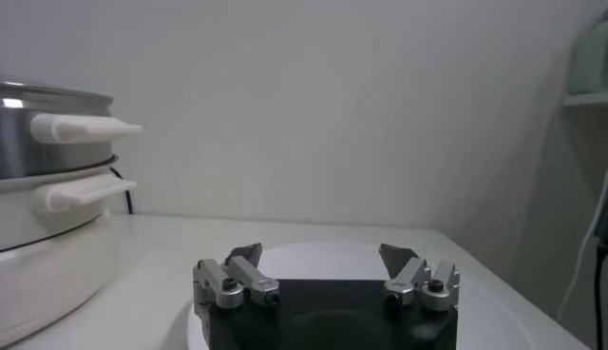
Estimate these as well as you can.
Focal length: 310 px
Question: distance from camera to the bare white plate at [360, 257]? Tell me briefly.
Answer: About 18.0 in from the camera.

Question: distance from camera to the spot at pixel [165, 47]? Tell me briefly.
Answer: About 22.7 in from the camera.

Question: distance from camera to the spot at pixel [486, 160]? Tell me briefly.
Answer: About 24.7 in from the camera.

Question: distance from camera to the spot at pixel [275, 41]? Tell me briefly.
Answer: About 22.4 in from the camera.

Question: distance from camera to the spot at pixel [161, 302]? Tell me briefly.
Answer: About 13.6 in from the camera.

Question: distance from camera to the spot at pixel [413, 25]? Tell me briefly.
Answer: About 22.3 in from the camera.

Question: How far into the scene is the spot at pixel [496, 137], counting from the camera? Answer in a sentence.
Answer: I'd say 24.3 in.

